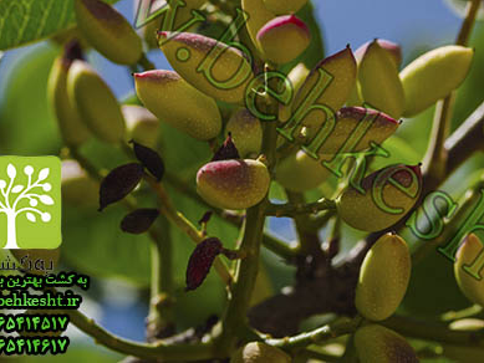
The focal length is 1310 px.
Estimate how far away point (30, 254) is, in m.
0.292
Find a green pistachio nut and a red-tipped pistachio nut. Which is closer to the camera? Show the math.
Green pistachio nut: at (64, 102), depth ≈ 34.5 cm
Red-tipped pistachio nut: at (178, 103), depth ≈ 27.6 cm
Depths: 27.6 < 34.5
Answer: red-tipped pistachio nut
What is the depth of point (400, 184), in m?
0.269
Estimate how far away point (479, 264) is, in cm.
30.1
